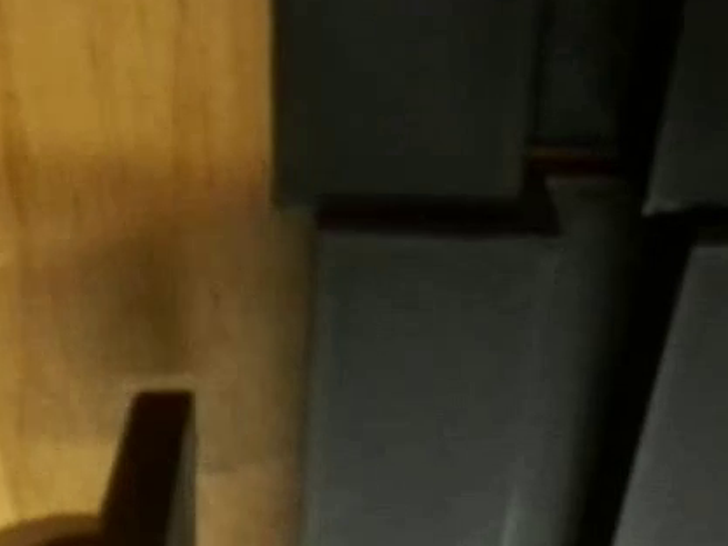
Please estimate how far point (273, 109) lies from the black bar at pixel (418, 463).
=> roughly 49 mm
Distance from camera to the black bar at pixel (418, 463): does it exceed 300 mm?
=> nope
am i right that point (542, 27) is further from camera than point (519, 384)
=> nope
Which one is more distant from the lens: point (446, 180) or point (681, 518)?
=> Probably point (681, 518).
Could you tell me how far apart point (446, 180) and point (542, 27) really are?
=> Best guess: 19 mm.
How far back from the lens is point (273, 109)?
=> 131 mm.
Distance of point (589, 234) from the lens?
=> Looks like 145 mm.
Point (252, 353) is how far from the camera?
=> It's 164 mm away.
